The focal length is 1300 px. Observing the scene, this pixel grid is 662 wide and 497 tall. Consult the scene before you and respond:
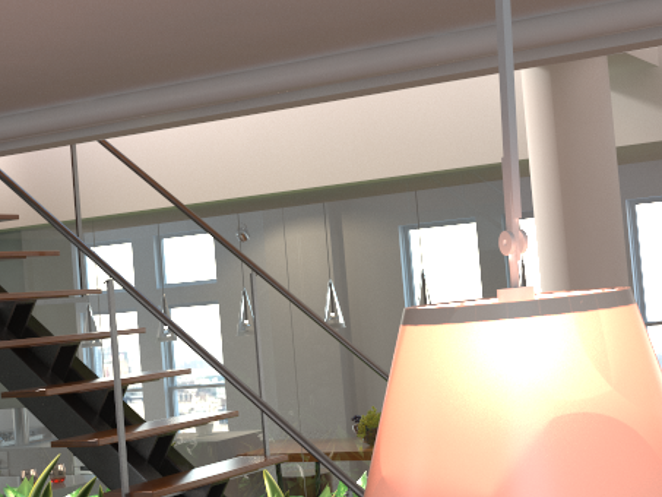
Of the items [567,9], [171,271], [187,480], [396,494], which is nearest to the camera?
[396,494]

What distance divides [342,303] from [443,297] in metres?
0.54

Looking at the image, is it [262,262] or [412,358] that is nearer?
[412,358]

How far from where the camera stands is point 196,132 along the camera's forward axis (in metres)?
6.50

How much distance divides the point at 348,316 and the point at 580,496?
5132mm

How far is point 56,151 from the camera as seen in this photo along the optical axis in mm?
6965

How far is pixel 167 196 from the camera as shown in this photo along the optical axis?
496cm

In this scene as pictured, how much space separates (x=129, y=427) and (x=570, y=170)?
1800 mm

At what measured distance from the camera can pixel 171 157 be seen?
658 centimetres

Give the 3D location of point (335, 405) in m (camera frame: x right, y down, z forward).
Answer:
(0.02, 0.76, 6.28)

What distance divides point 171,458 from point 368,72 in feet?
6.13

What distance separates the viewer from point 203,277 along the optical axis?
6.67m

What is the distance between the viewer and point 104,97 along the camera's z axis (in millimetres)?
3702

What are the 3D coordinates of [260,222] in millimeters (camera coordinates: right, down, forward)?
(-346, -128, 6489)

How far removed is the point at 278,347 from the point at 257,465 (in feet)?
6.35

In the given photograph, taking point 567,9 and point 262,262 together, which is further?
point 262,262

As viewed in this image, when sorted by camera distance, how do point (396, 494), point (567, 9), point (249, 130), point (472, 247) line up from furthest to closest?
1. point (249, 130)
2. point (472, 247)
3. point (567, 9)
4. point (396, 494)

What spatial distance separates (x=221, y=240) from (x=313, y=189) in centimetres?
149

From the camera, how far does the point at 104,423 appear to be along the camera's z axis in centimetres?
454

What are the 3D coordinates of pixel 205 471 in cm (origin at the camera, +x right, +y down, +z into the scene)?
(-42, 75, 443)

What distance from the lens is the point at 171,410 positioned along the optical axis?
6775mm

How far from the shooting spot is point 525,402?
113 centimetres

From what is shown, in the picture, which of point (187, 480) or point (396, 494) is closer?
point (396, 494)
